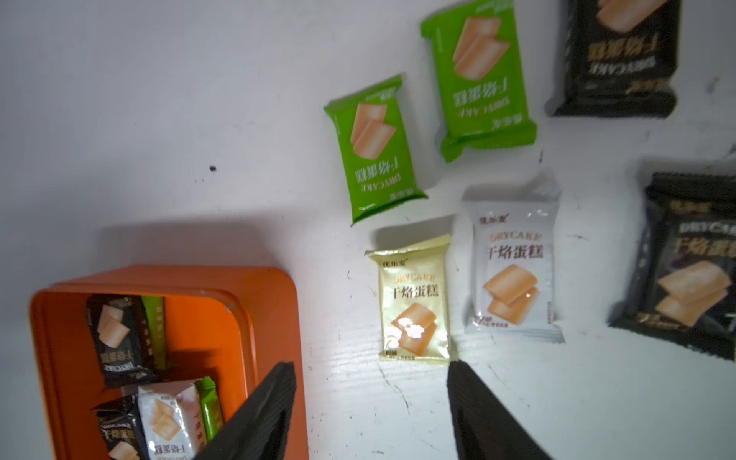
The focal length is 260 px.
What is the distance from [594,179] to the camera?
15.0cm

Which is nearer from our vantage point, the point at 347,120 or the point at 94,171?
the point at 347,120

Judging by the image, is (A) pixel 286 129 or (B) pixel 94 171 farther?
(B) pixel 94 171

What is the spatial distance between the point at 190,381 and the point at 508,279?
24.1 cm

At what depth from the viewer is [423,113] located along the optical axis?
168mm

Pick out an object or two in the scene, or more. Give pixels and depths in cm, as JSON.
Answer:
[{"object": "storage box", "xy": [275, 303], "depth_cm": 17.4}]

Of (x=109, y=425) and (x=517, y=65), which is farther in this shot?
(x=109, y=425)

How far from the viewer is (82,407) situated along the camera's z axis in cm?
20.7

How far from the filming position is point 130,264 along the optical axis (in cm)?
23.9

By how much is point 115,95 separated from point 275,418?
11.47 inches

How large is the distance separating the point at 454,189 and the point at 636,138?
0.328 feet

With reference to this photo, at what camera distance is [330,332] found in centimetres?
19.9

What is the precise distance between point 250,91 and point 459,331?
0.223 m

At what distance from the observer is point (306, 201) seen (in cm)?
19.3

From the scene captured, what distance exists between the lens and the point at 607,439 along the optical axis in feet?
0.529

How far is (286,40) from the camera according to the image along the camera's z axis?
0.607 feet

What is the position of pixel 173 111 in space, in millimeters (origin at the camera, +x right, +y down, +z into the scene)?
(-160, -89, 213)

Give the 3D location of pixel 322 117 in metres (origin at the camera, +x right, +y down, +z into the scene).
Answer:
(-0.032, -0.073, 0.184)
